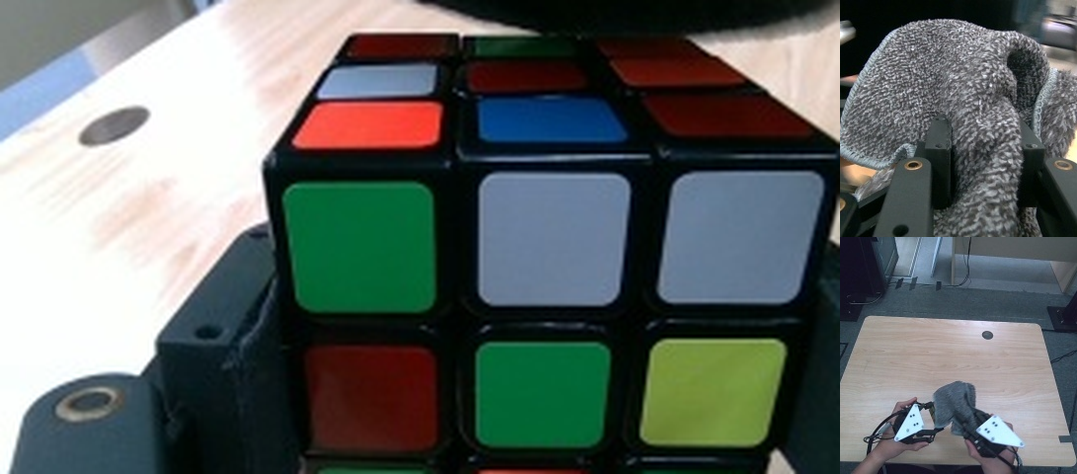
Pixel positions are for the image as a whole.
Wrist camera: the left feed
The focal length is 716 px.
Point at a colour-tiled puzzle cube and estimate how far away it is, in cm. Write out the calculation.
Location: (552, 336)
Edge pixels: (280, 290), (810, 308)
Size in the image = sqrt((810 - 280)^2 + (308 - 290)^2) = 530 px
Actual size: about 6.1 cm
Distance = focal length * actual size / size in the image = 716 * 6.1 / 530 = 8.2 cm
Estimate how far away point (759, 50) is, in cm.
38.2
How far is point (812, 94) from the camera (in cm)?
34.3
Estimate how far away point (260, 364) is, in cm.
7.9
